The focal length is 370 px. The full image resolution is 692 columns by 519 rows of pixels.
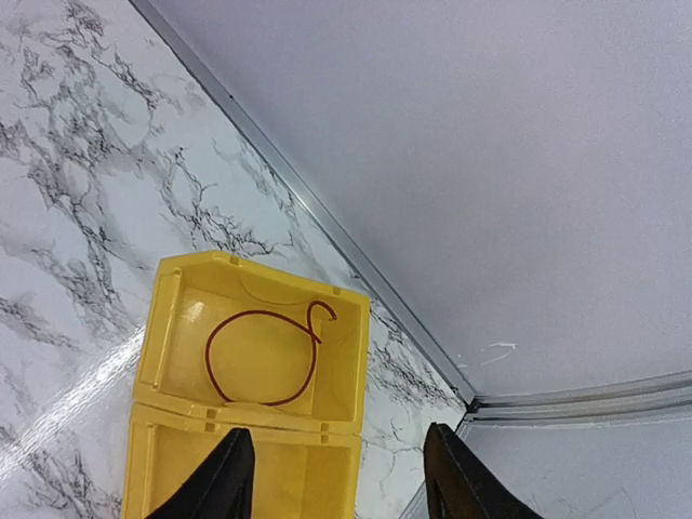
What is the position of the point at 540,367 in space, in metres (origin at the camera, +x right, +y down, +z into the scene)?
(0.236, 0.128, 0.377)

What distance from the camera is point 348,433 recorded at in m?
0.273

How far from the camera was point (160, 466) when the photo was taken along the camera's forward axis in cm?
25.7

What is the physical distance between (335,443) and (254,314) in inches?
5.62

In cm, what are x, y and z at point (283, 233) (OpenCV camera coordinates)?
(-5.6, -2.5, 39.2)

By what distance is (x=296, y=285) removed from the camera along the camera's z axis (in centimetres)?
29.3

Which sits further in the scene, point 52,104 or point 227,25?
point 227,25

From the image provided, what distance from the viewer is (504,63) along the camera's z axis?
22.9 cm

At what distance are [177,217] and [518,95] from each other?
0.316 m

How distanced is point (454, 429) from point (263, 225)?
34.6 centimetres

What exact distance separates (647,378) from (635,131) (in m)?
0.264

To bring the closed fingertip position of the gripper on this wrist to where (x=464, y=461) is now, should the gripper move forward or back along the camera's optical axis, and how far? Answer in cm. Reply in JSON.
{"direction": "back", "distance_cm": 2.2}

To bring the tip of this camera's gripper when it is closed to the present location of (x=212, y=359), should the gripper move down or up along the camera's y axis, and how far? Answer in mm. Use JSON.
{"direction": "down", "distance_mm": 40}

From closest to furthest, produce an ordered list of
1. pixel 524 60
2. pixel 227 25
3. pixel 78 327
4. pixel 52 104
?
pixel 524 60
pixel 78 327
pixel 52 104
pixel 227 25

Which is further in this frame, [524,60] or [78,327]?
[78,327]

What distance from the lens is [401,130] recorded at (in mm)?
319

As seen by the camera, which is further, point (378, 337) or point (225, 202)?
point (378, 337)

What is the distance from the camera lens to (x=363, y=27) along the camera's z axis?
0.276 metres

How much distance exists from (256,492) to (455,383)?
0.299 m

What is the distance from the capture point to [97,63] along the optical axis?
33.2cm

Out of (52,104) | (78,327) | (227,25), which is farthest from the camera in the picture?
(227,25)

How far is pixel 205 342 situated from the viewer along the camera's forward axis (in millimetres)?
314

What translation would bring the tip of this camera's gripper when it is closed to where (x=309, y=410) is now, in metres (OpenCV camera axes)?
(-0.028, 0.096, 0.245)

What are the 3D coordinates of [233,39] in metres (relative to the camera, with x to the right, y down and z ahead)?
(-0.118, -0.246, 0.364)

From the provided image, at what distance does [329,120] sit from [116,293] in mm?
262

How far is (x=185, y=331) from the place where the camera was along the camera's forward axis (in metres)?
0.307

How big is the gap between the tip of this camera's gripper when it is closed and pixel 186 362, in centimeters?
24.8
